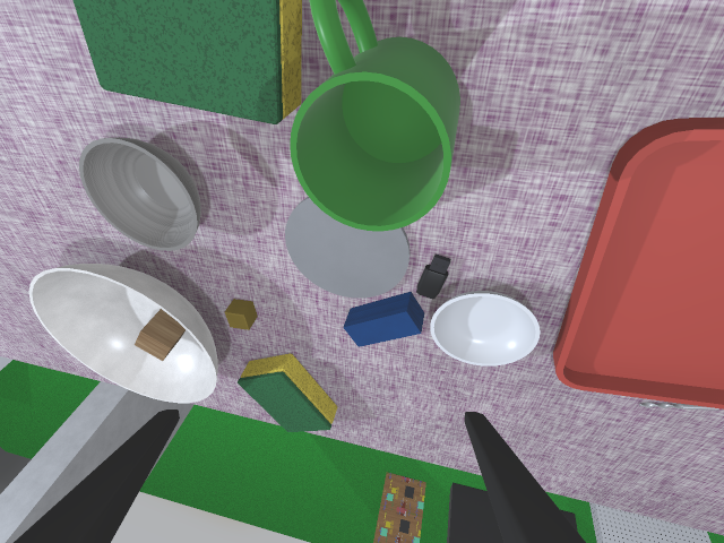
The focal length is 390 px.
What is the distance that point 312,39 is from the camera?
8.36 inches

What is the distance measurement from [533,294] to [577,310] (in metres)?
0.03

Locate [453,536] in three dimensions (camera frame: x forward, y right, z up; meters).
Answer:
(2.173, 0.510, -1.486)

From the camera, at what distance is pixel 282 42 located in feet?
0.62

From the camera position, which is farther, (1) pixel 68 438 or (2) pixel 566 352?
(1) pixel 68 438

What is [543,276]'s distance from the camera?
0.893ft

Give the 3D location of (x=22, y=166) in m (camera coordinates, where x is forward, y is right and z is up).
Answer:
(0.327, -0.287, 0.088)

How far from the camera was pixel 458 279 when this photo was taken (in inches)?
11.49

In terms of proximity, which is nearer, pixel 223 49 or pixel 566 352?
pixel 223 49

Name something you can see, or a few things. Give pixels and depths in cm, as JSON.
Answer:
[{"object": "sponge", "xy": [199, 53], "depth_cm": 19.6}, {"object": "mug", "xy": [376, 126], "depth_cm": 23.0}, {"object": "block", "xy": [385, 320], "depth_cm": 30.5}, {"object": "bowl", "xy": [484, 328], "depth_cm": 31.1}, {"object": "coaster", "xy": [345, 253], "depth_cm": 29.7}, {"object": "plug", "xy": [433, 277], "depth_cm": 28.6}]

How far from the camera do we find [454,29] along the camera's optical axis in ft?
0.64

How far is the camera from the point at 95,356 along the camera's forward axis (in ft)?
1.40

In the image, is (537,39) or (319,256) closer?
(537,39)

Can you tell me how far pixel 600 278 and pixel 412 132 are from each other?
15.9cm

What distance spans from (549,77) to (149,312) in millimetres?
412

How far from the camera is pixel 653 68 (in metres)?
0.18

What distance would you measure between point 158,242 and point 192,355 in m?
0.17

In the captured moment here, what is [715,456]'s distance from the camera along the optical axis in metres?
0.35
